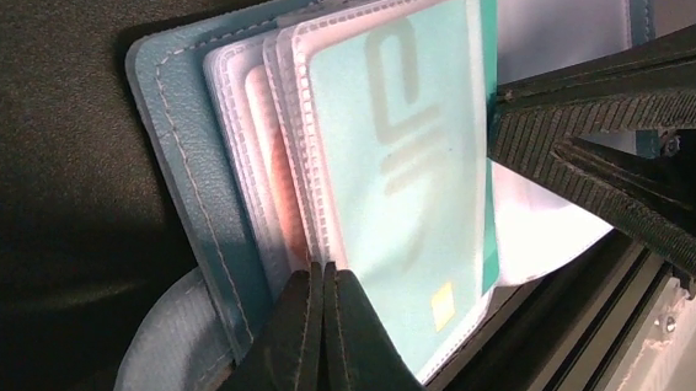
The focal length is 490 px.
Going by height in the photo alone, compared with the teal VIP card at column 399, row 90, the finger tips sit lower.
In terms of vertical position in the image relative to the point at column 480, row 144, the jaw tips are further down.
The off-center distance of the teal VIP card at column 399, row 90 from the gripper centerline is 0.015 m right.
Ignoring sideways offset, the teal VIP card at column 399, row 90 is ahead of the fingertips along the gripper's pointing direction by 0.020 m.
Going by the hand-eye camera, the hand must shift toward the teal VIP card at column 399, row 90 up.
